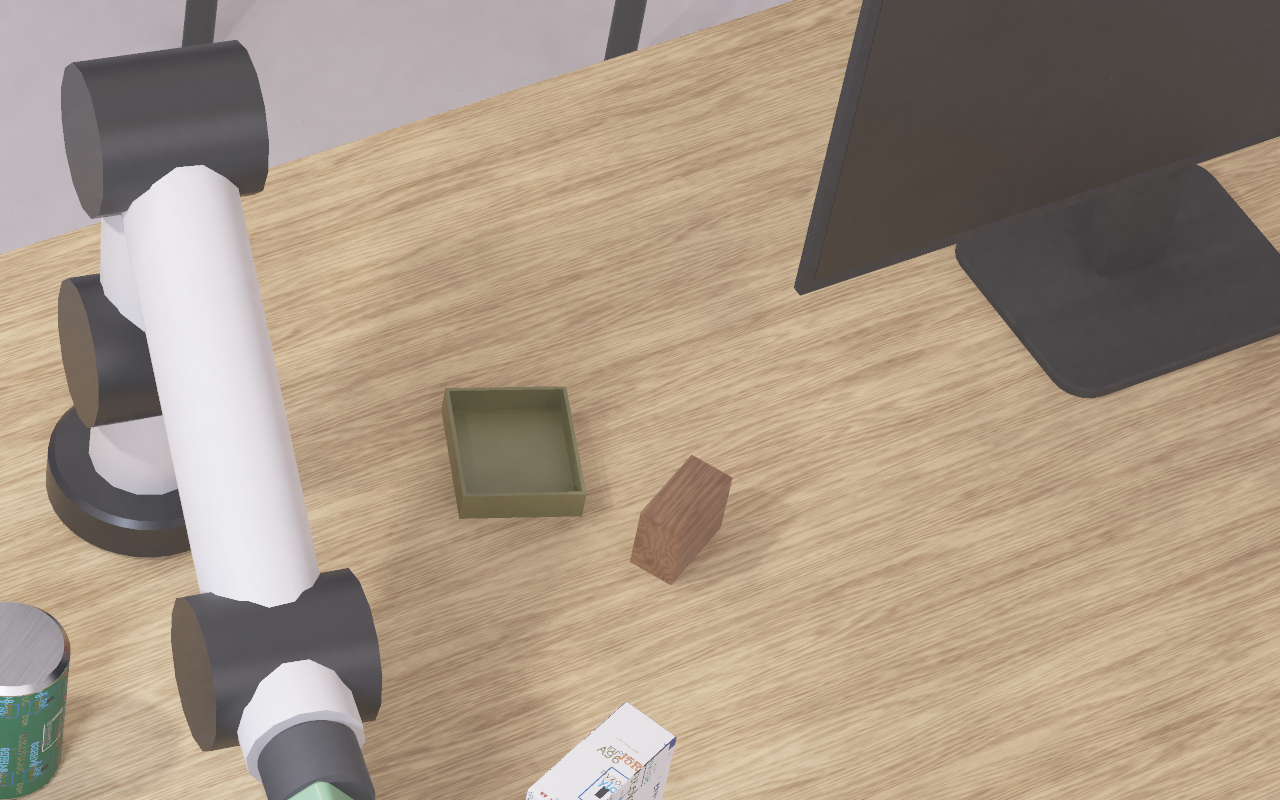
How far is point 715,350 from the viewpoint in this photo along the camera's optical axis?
3345 millimetres

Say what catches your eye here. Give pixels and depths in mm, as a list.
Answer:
- block (681, 519): 3168 mm

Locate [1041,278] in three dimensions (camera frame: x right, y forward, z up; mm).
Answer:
(282, 3423, 85)

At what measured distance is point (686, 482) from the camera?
3191 millimetres

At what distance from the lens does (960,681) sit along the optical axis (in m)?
3.176

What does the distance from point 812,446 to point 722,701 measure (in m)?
0.238

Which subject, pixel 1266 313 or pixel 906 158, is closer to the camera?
pixel 906 158

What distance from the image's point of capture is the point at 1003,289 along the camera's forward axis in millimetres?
3411

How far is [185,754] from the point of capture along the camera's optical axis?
3.045m

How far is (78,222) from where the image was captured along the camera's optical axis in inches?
167.23

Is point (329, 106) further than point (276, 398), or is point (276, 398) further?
point (329, 106)

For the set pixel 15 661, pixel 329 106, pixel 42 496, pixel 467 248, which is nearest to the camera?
pixel 15 661

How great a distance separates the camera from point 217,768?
3041mm

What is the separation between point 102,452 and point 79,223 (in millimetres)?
1145

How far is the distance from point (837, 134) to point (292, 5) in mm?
1432

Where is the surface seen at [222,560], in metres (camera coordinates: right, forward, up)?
(-0.251, 2.932, -0.096)

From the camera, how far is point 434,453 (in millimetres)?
3244

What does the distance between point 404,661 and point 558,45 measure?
4.771ft
